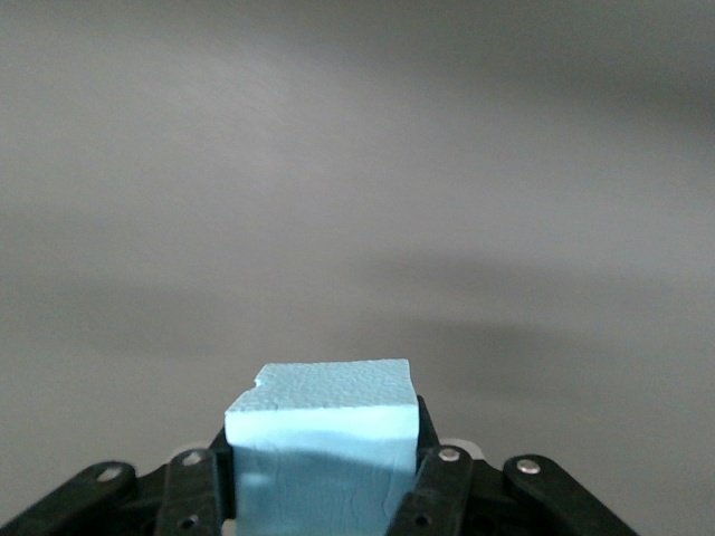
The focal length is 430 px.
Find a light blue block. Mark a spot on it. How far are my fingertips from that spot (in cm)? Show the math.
Where the fingertips would meet: at (333, 436), depth ≈ 16.4 cm
Light blue block: at (321, 434), depth ≈ 12.4 cm
Ahead = object depth - fingertip depth = 12.4 - 16.4 = -4.0 cm
Right of the fingertips ≈ -0.1 cm
Down from the fingertips ≈ -1.6 cm
Total distance = sqrt(ahead^2 + right^2 + down^2) = sqrt((-4.0)^2 + (-0.1)^2 + (-1.6)^2) = 4.3 cm
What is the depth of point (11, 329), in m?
0.447
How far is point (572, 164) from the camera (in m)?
0.393
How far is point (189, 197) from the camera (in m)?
0.410
